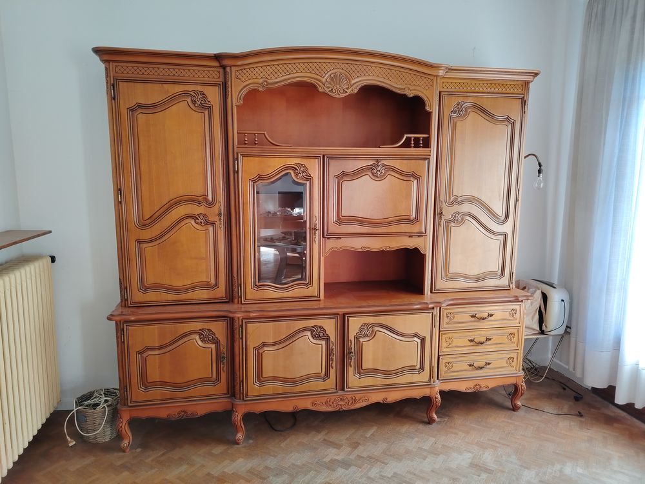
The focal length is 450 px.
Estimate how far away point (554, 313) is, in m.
3.289
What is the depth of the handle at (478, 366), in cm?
288.7
